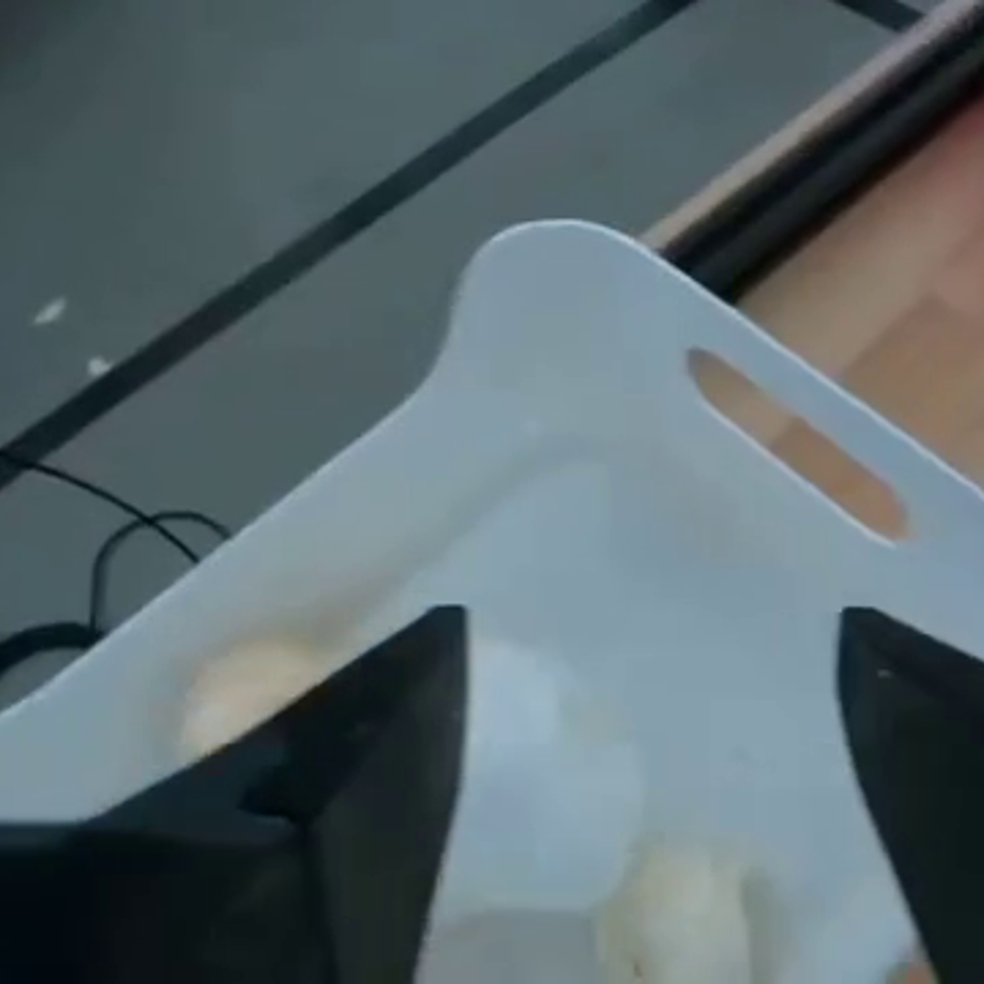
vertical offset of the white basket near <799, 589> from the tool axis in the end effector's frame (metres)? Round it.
Shift 0.04 m down.

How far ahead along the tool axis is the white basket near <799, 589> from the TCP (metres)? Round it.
About 0.09 m, forward only.

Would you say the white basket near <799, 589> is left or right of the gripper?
For the white basket near <799, 589>, it's right.

